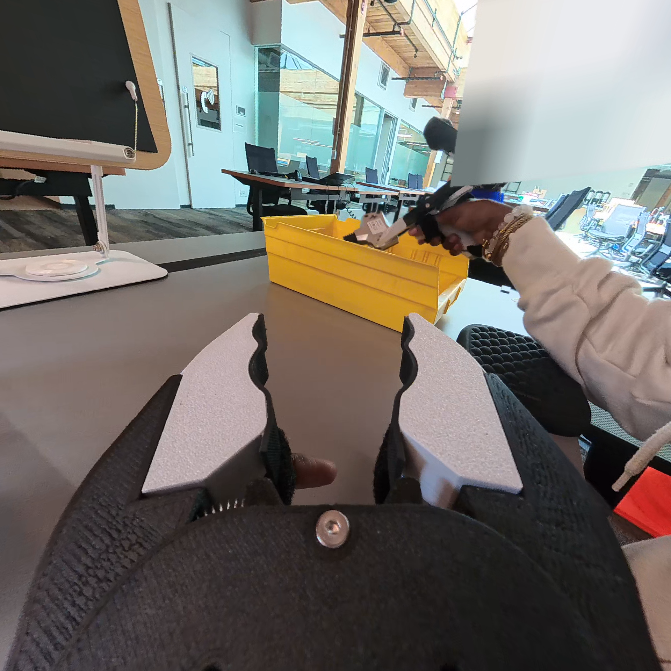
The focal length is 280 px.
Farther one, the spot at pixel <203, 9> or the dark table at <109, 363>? It's the spot at pixel <203, 9>.
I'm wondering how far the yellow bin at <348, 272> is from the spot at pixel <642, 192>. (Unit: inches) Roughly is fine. About 244 in, straight-line.
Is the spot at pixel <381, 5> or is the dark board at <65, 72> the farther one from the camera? It's the spot at pixel <381, 5>.
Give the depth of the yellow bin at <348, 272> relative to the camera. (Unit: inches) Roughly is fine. Approximately 15 in.
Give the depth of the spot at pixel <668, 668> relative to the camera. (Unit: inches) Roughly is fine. Roughly 5 in.
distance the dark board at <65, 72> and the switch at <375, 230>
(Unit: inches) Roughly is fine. 16 in or so.
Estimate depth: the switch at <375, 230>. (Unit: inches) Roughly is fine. Close to 17 in.
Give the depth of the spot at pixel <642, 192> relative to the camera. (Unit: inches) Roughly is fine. I'd say 163 in.
